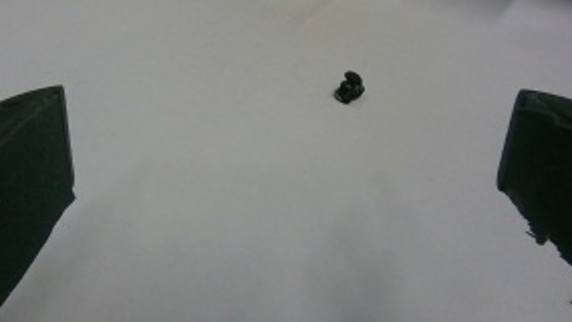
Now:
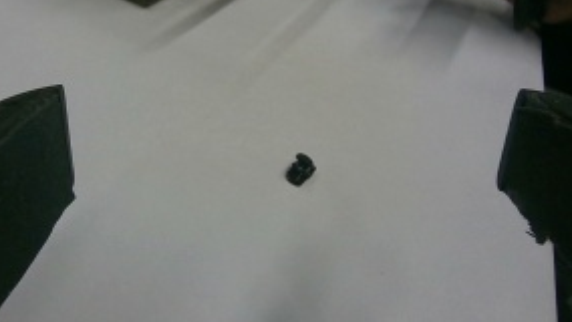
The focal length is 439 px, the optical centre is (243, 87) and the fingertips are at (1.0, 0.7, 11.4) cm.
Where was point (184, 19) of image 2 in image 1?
out of view
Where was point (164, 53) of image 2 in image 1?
out of view
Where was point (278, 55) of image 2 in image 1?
[328, 2]
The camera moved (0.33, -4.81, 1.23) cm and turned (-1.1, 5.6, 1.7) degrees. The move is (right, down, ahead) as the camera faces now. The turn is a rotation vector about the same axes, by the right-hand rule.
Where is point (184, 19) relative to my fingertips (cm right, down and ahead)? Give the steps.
Same point in image 1: out of view, so can't triangulate
Depth: about 34.1 cm
Right of the camera = (x - centre x) * depth / focal length = (184 - 243) * 34.1 / 439 = -4.6 cm
Down from the camera = (y - centre y) * depth / focal length = (19 - 87) * 34.1 / 439 = -5.3 cm
Offset = (right, down, depth) - fingertips = (-4.6, -5.3, 34.1) - (1.0, 0.7, 11.4) = (-5.6, -6.0, 22.7) cm
Is that point where the fingertips would close? no
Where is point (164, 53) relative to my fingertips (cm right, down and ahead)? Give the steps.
Same point in image 1: out of view, so can't triangulate
Depth: about 30.2 cm
Right of the camera = (x - centre x) * depth / focal length = (164 - 243) * 30.2 / 439 = -5.4 cm
Down from the camera = (y - centre y) * depth / focal length = (53 - 87) * 30.2 / 439 = -2.3 cm
Offset = (right, down, depth) - fingertips = (-5.4, -2.3, 30.2) - (1.0, 0.7, 11.4) = (-6.4, -3.0, 18.8) cm
Is that point where the fingertips would close? no
